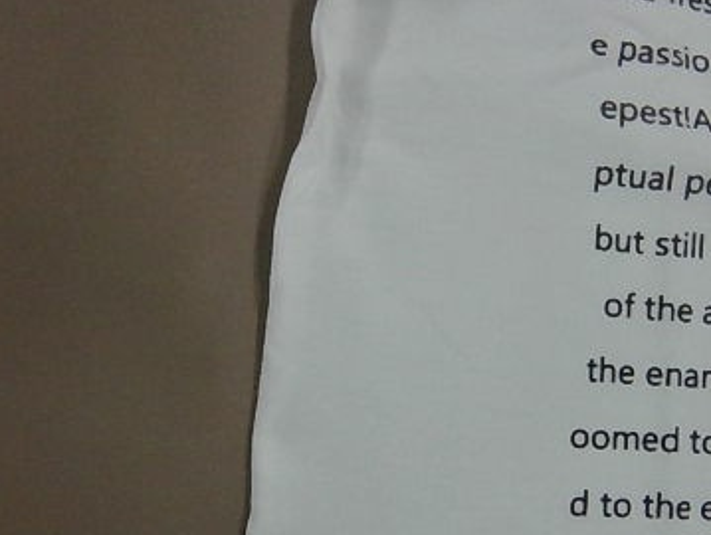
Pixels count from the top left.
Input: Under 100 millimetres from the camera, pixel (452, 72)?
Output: No
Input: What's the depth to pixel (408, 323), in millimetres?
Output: About 297 millimetres
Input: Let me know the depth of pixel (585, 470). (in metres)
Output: About 0.302 metres
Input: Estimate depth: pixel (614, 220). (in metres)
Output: About 0.312 metres
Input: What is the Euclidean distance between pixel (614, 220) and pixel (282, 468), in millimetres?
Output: About 139 millimetres
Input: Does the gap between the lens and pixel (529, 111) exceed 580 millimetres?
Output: No
